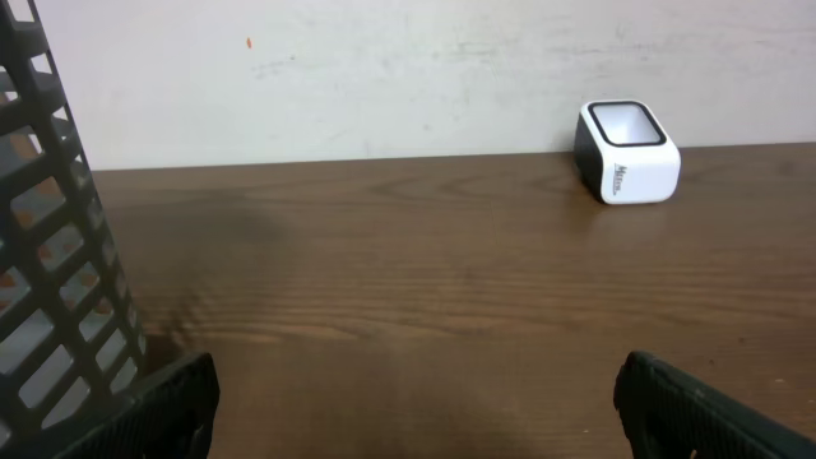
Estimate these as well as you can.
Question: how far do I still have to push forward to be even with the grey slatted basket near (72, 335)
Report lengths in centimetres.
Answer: I'd say 7.5 cm.

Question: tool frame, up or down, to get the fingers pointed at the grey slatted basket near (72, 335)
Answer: It's down in the gripper's frame.

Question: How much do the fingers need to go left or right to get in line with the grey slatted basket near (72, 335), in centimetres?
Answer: My estimate is 15.4 cm left.

